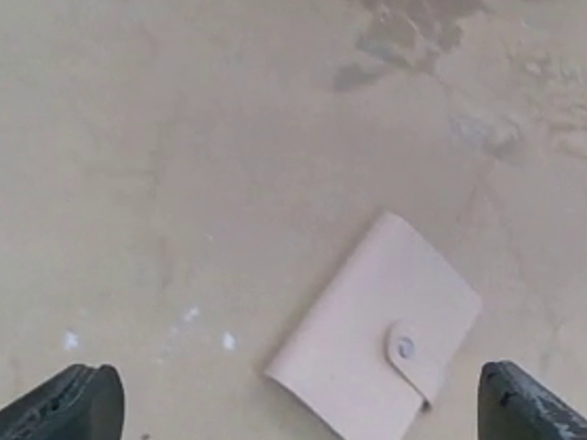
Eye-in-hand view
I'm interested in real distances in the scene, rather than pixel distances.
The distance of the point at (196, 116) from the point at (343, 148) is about 7.8 centimetres.
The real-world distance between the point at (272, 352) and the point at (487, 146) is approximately 17.4 centimetres.
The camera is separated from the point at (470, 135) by 49.5 centimetres.
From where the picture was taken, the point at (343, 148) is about 45.8 centimetres away.
